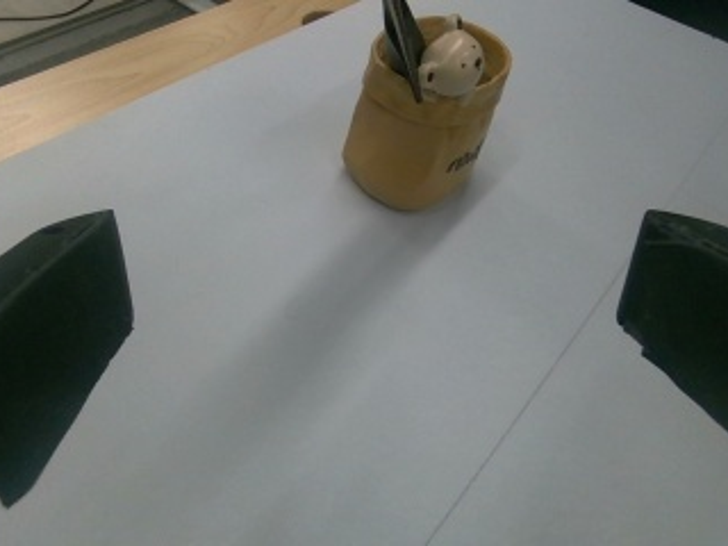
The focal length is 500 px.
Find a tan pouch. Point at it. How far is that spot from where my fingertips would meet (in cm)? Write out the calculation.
Where the fingertips would meet: pixel (365, 251), depth ≈ 10.8 cm
Tan pouch: pixel (422, 126), depth ≈ 24.3 cm
Ahead = object depth - fingertip depth = 24.3 - 10.8 = 13.5 cm
Right of the fingertips ≈ 3.4 cm
Down from the fingertips ≈ -6.8 cm
Straight-line distance = sqrt(ahead^2 + right^2 + down^2) = sqrt(13.5^2 + 3.4^2 + (-6.8)^2) = 15.5 cm
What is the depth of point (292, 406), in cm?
21.5
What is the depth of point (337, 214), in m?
0.283
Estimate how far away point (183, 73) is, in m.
0.380
